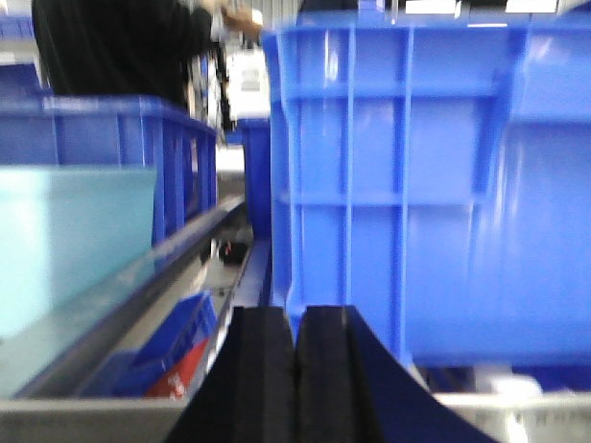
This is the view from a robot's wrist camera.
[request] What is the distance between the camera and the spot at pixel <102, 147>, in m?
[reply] 0.496 m
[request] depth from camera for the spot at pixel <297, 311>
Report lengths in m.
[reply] 0.270 m
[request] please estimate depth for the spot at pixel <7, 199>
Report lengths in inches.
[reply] 11.0 in
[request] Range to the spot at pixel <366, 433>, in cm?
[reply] 7.5 cm
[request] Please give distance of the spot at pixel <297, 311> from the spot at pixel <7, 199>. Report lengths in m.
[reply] 0.182 m
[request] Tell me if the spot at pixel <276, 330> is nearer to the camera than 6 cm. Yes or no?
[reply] No
